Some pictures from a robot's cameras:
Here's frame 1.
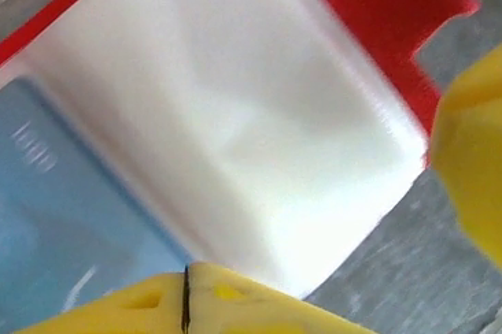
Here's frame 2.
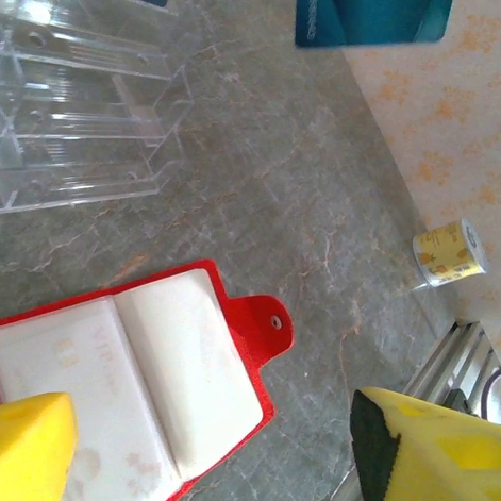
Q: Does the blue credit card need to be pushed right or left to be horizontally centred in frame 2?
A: left
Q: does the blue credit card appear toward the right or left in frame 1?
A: left
